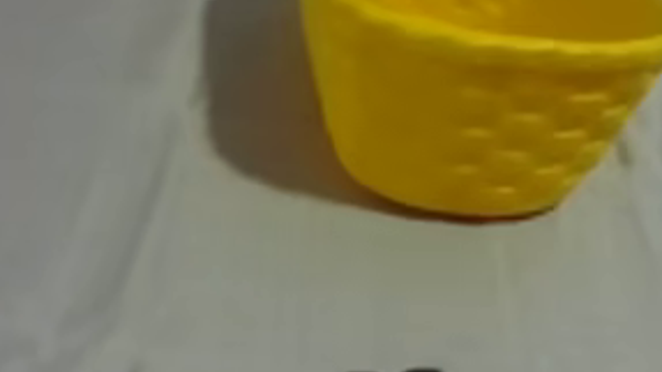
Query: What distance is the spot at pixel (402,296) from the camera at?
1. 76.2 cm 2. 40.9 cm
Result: 2
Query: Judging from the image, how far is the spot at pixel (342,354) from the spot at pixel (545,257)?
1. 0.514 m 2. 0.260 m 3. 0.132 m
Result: 3
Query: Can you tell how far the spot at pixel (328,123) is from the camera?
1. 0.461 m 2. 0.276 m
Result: 1
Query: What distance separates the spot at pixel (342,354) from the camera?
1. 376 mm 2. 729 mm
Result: 1
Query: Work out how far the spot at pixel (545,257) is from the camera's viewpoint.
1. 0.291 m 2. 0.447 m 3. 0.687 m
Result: 2
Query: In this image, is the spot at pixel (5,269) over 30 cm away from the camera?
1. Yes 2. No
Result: 1
